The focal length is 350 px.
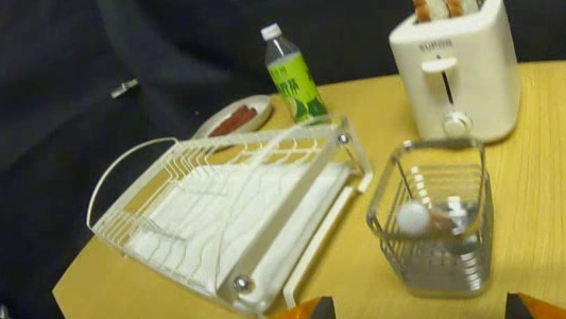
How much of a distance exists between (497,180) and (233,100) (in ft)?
2.980

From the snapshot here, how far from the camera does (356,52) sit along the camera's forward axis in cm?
73.7

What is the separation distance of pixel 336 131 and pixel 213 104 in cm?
84.6

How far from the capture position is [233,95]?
1075mm

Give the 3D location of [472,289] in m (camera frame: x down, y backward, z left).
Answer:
(0.109, -0.205, -0.127)

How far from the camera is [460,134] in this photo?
1.121ft

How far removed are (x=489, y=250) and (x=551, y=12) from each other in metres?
0.563

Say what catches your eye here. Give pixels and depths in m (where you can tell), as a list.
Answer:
- white dish rack [232,210]: 0.479 m
- white toaster [459,71]: 0.302 m
- green-labelled bottle [292,77]: 0.533 m
- white spoon [414,217]
- small dish [236,117]: 0.805 m

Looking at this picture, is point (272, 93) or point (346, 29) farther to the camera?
point (272, 93)

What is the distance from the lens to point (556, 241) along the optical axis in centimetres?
20.2

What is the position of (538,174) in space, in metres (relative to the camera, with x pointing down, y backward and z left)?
(0.017, -0.270, -0.244)

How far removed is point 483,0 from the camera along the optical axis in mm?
365

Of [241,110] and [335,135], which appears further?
[241,110]

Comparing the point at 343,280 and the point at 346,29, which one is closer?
the point at 343,280

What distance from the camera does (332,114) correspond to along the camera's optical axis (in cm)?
61.8

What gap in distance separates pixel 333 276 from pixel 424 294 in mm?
99

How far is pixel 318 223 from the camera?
36.3 cm

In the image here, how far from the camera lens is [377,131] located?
0.499 metres
